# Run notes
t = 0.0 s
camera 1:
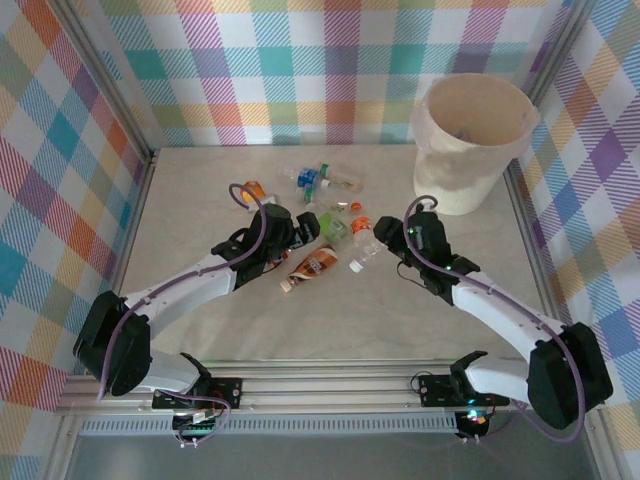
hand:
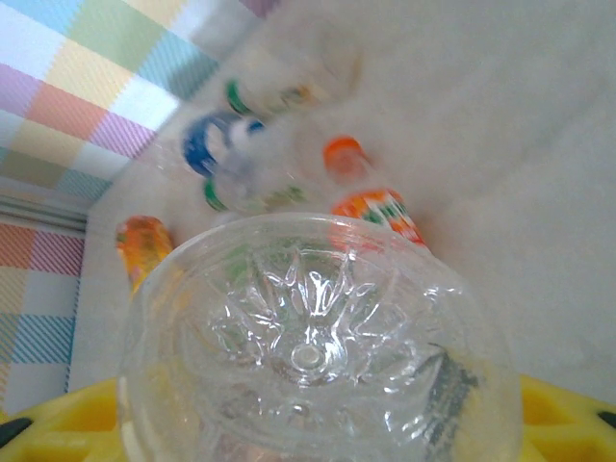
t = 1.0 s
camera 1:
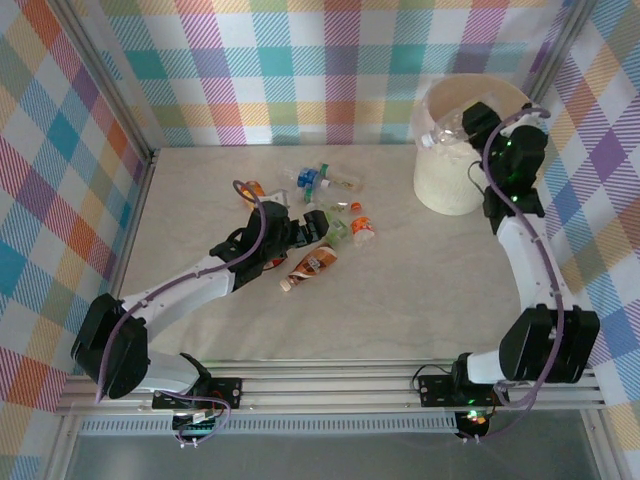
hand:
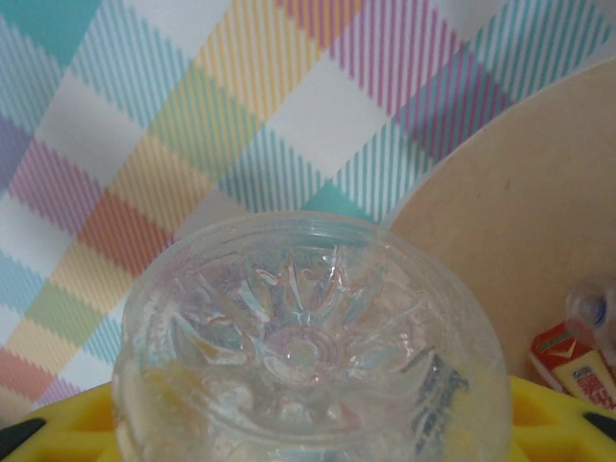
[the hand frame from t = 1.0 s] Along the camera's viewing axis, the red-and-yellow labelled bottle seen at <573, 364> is 30.4 centimetres out.
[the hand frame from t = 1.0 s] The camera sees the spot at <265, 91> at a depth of 36.0 centimetres.
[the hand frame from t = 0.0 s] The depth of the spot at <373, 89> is 31.0 centimetres.
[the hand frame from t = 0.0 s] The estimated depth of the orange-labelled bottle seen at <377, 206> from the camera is 22.3 centimetres.
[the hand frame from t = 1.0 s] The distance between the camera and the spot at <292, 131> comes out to 37.8 centimetres.
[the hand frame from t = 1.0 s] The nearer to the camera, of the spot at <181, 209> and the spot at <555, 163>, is the spot at <555, 163>.
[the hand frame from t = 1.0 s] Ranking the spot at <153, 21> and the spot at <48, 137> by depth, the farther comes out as the spot at <48, 137>.
